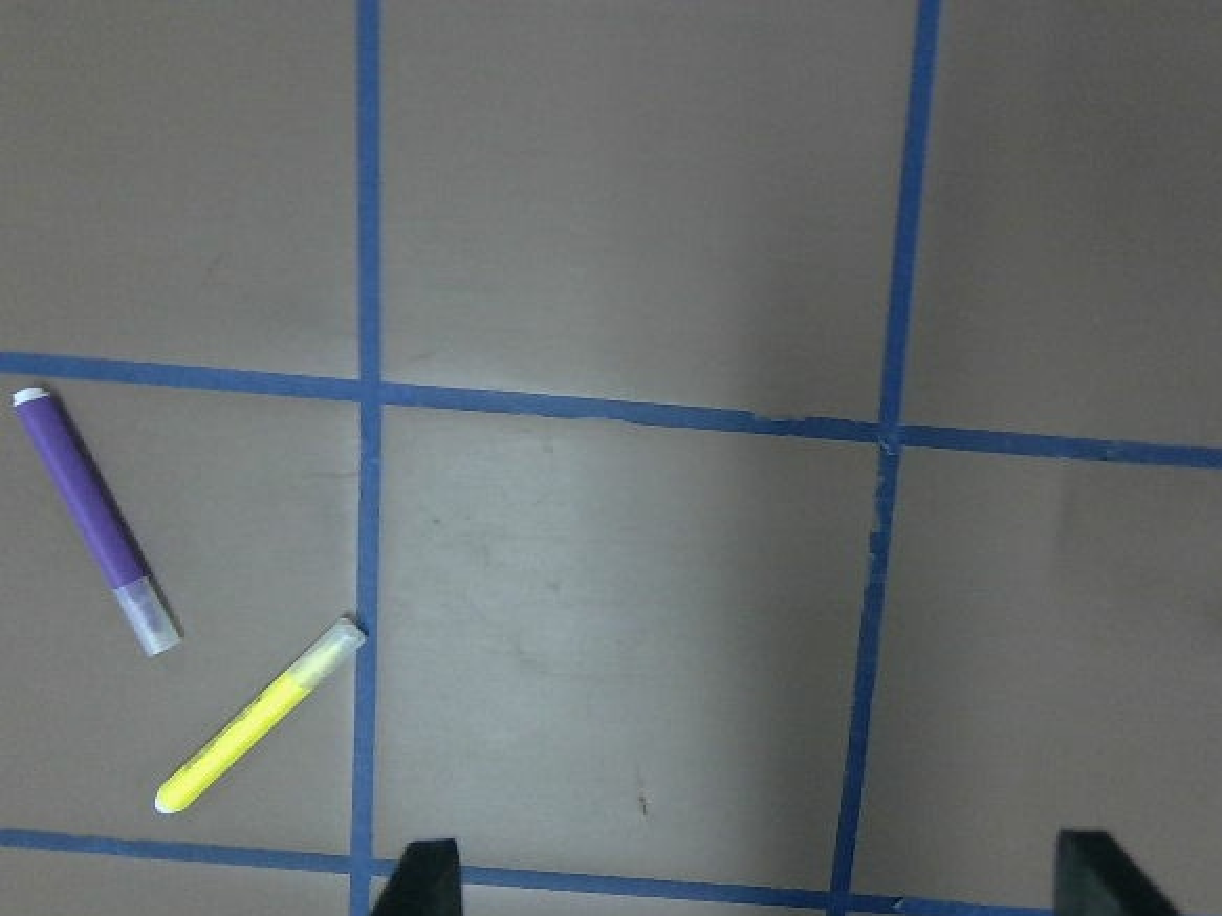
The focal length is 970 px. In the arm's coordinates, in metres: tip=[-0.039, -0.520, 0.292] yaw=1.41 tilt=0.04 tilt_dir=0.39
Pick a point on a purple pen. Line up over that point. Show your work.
Purple pen: at (38, 409)
Spot straight below the gripper: (694, 535)
Offset right in the image ~ -0.296 m
Offset up in the image ~ 0.068 m
Image right, in the arm's axes = (cos(yaw), sin(yaw)) = (cos(1.41), sin(1.41)) = (0.160, 0.987)
Image up, in the arm's axes = (-sin(yaw), cos(yaw)) = (-0.987, 0.160)
Move = offset right * image right + offset up * image up = -0.296 * (0.160, 0.987) + 0.068 * (-0.987, 0.160) = (-0.114, -0.281) m
Goal = tip + move = (-0.039, -0.520) + (-0.114, -0.281) = (-0.153, -0.801) m
Length of the move = sqrt((-0.114)**2 + (-0.281)**2) = 0.303 m
Lined up before the move (within 0.02 m)? 0.303 >= 0.02, so no
